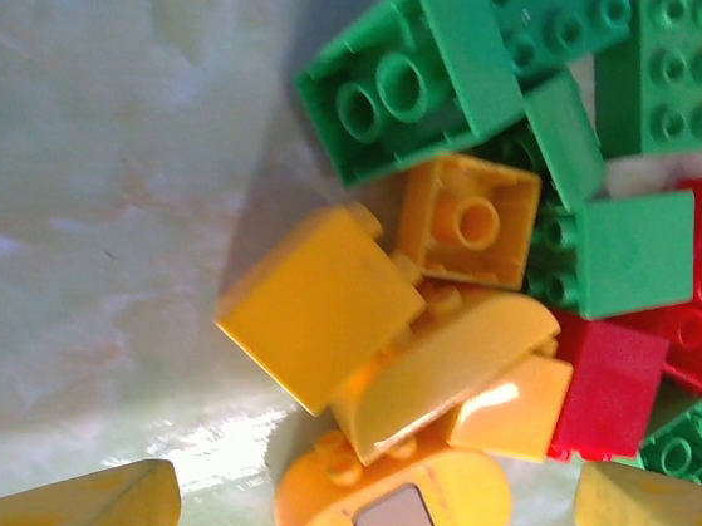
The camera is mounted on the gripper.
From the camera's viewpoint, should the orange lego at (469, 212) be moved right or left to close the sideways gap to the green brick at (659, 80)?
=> right
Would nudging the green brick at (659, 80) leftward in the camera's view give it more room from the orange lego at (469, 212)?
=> no
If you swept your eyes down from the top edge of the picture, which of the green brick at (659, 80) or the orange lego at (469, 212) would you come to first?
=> the green brick
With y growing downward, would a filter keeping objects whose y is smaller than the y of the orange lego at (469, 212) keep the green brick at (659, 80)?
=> yes
